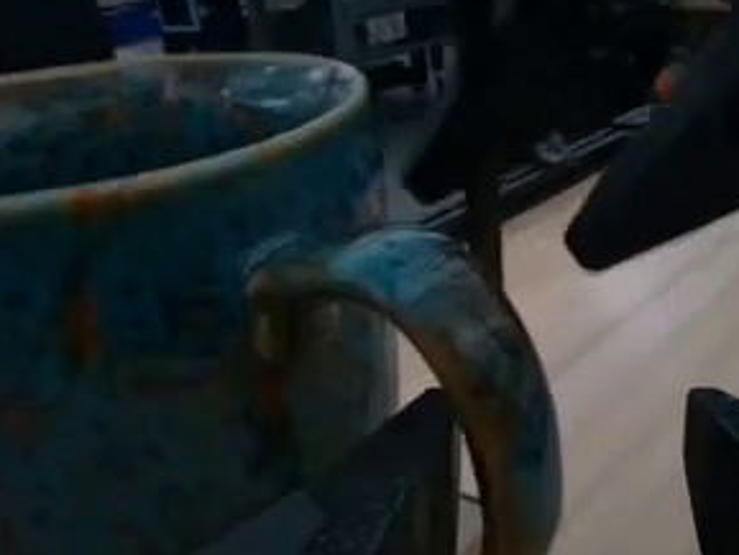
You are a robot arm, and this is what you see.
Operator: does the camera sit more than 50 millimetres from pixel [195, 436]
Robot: Yes
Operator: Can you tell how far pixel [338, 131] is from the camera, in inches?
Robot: 4.9
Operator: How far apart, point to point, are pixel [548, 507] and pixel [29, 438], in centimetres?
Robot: 6.6
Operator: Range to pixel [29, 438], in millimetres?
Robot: 113
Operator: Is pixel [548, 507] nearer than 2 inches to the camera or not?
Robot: No
